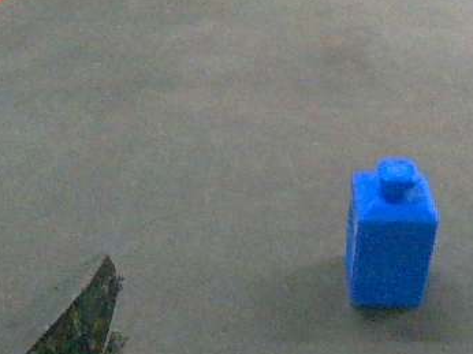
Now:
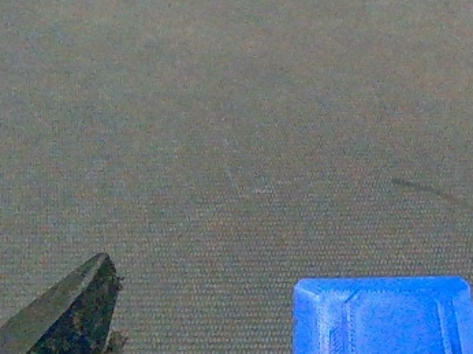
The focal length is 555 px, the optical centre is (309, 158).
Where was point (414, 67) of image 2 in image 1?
[396, 134]
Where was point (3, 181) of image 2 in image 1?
[164, 174]
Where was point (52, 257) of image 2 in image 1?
[202, 206]
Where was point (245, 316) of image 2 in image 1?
[312, 231]
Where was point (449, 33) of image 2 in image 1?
[416, 120]
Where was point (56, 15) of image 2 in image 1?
[173, 100]
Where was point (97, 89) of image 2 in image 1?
[209, 136]
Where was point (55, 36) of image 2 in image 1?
[175, 110]
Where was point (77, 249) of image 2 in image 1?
[215, 203]
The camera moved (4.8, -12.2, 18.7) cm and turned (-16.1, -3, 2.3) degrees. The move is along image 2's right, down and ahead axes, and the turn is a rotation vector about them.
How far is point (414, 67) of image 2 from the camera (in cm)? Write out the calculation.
Same point in image 1: (396, 134)
Lens distortion: small
Corrected for the turn = (396, 134) rotated by (16.1, 3, -2.3) degrees = (428, -34)
Shift in y = -34 - 67 = -101 px
Pixels from centre = -34 - 158 = -192 px
Depth = (focal length × move down - pixels from centre × move ahead) / shift = (555 × (-12.2) - (-192) × 18.7) / (-101) = (-6771 - (-3590.4)) / (-101) = -3180.6 / (-101) = 31.5 cm
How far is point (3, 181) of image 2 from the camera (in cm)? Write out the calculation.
Same point in image 1: (164, 174)
Lens distortion: small
Corrected for the turn = (164, 174) rotated by (16.1, 3, -2.3) degrees = (188, 21)
Shift in x = 188 - 3 = 185 px
Pixels from centre = 188 - 309 = -121 px
Depth = (focal length × move right - pixels from centre × move ahead) / shift = (555 × 4.8 - (-121) × 18.7) / 185 = (2664 - (-2262.7)) / 185 = 4926.7 / 185 = 26.6 cm
